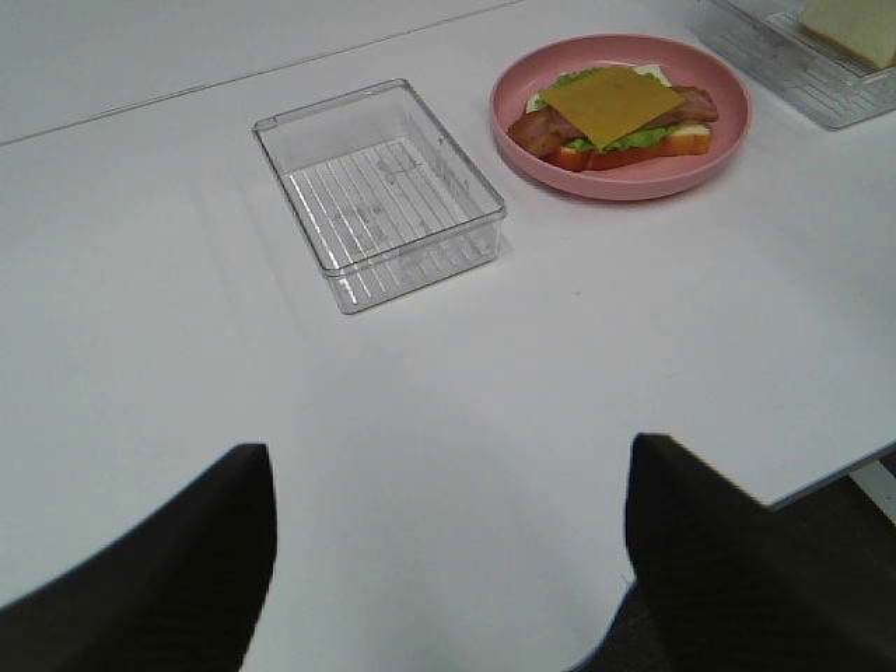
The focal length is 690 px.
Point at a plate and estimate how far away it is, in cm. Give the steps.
Pixel: (654, 178)
Opposite edges: (492, 117), (749, 117)
Span in the image = 749 − 492 = 257 px
True span ≈ 20.4 cm
Distance from the camera = focal length × true span / span in the image = 690 × 20.4 / 257 = 54.8 cm
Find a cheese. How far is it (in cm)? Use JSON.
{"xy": [608, 104], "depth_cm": 55.1}
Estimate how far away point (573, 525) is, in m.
0.368
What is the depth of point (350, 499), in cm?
38.6
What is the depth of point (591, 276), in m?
0.486
